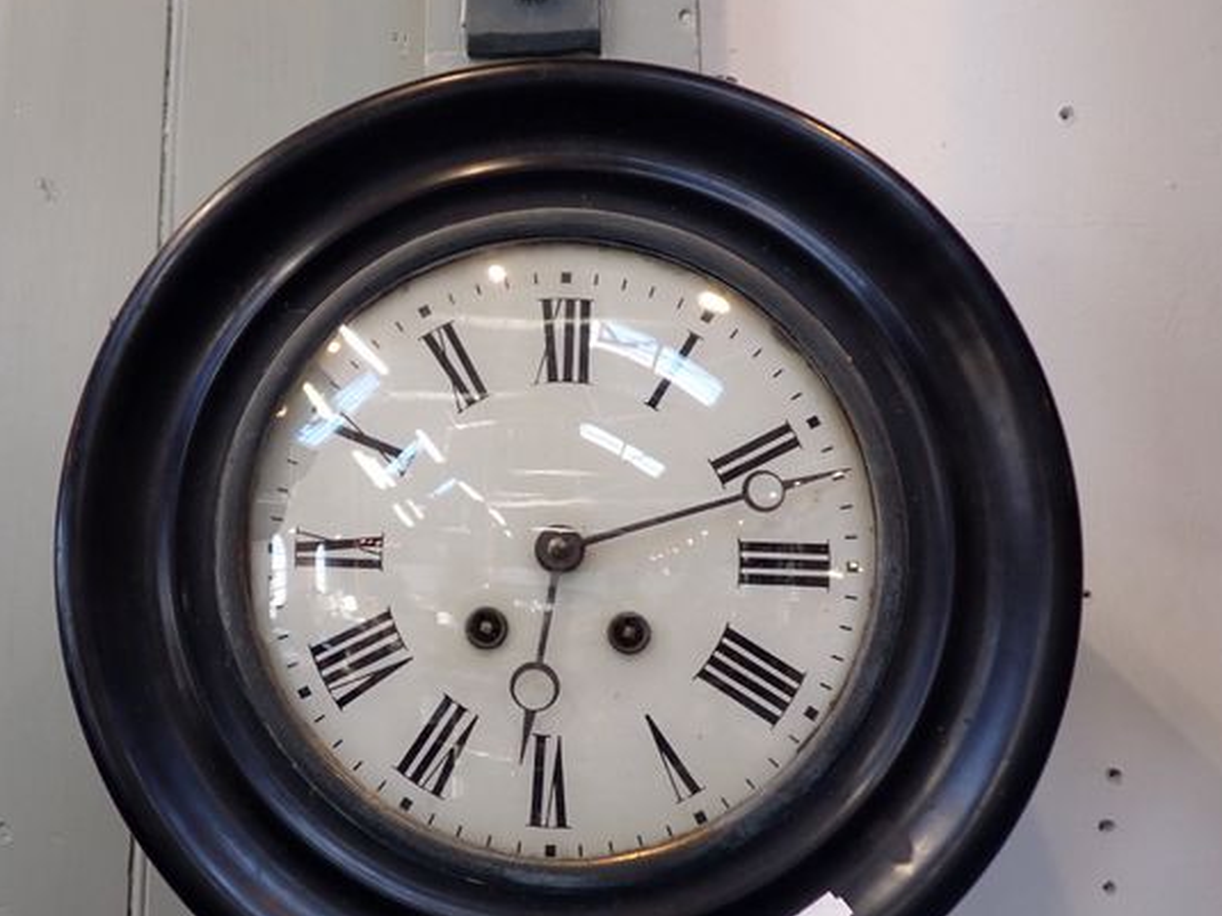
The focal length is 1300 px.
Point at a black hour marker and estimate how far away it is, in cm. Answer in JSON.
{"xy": [752, 677], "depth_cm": 50.7}
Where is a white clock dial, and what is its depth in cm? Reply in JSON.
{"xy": [560, 553], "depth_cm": 51.1}
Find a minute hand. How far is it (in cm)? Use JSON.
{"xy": [711, 505], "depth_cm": 51.6}
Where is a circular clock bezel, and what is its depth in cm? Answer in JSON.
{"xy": [802, 254], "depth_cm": 52.4}
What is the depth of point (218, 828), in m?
0.500
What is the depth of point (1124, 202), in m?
0.646
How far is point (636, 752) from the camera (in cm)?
50.8
